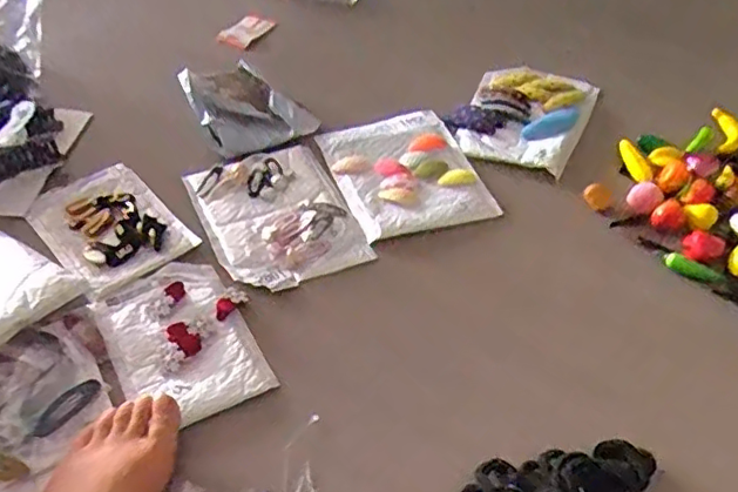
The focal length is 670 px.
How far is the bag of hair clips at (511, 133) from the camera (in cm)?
84.0
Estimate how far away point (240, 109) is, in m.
0.80
